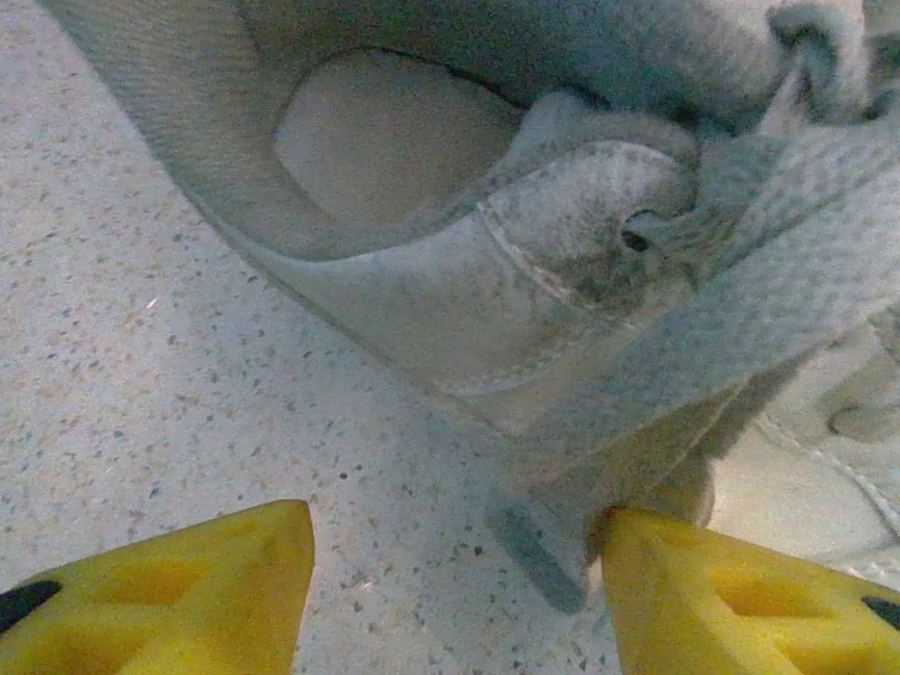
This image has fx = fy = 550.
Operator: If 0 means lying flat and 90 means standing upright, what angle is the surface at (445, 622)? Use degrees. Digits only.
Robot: 0
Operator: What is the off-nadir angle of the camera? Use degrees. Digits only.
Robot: 20
